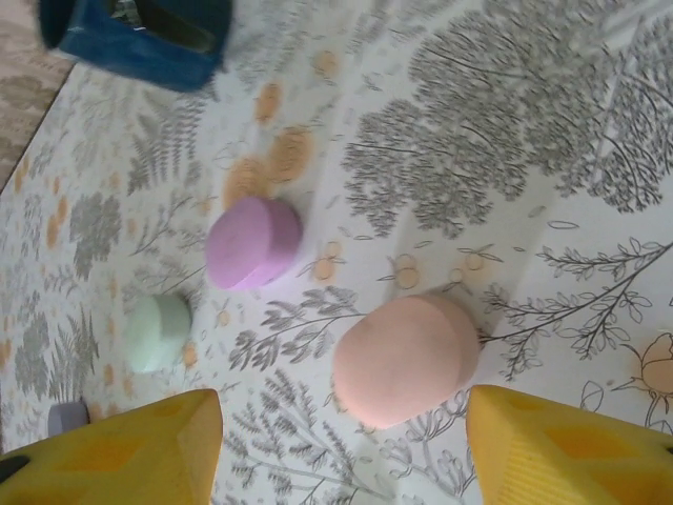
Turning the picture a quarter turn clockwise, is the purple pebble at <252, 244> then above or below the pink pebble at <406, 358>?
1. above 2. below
1
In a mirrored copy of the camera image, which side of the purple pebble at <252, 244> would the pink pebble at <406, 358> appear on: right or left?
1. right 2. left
2
